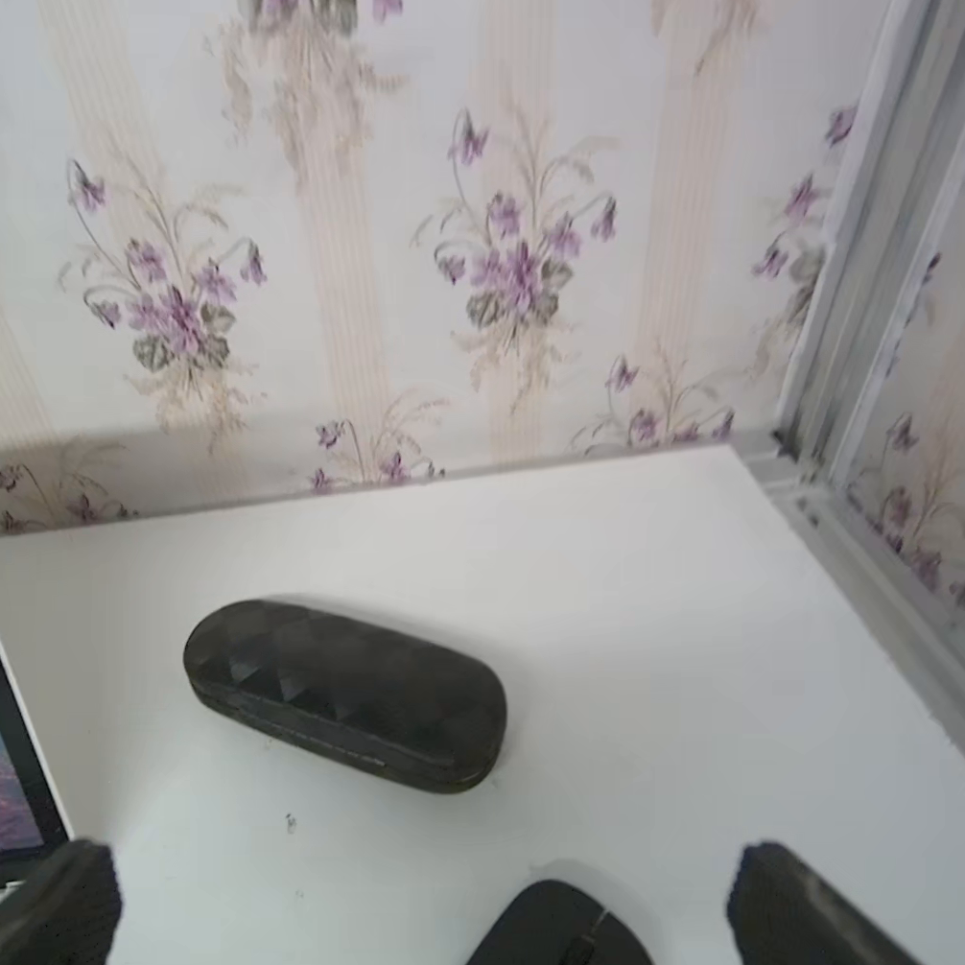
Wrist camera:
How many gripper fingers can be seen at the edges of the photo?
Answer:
Two gripper fingers are visible, one at the lower left and one at the lower right.
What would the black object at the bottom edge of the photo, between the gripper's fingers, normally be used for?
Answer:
It looks like a computer mouse, which is used to move a pointer and click on things on a screen.
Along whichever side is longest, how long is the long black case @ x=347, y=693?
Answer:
approximately 15.4 cm
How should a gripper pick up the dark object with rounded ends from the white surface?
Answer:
Grip it gently across its narrower sides near the middle, keeping it level so that it doesn't slip or pop open.
